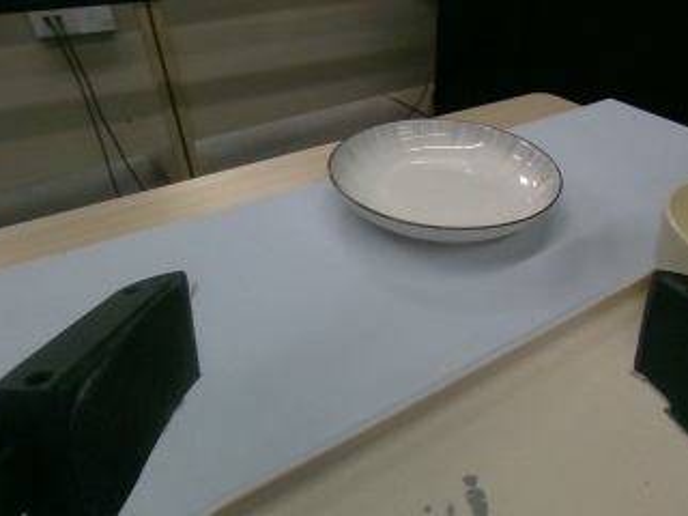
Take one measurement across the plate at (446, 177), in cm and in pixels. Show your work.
Real size: about 17.4 cm
Edge pixels: (332, 180), (562, 180)
Apparent size = 562 - 332 = 230 px
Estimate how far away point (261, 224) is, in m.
0.35
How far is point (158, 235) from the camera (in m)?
0.34
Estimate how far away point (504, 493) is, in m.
0.20
